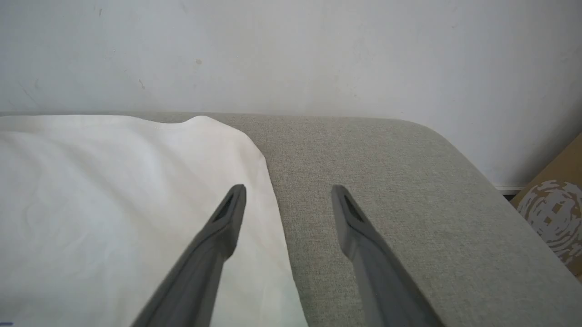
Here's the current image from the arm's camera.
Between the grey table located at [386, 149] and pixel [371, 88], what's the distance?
about 219 mm

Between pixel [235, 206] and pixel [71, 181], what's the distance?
about 211 mm

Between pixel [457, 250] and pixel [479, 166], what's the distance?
about 598 mm

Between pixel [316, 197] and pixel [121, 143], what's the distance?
about 225 mm

